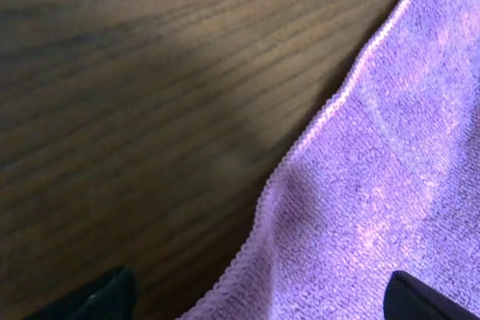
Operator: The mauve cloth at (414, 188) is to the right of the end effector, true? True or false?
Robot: True
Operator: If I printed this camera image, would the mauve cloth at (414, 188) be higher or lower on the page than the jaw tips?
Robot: Higher
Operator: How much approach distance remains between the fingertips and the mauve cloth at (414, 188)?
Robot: Approx. 2.1 inches
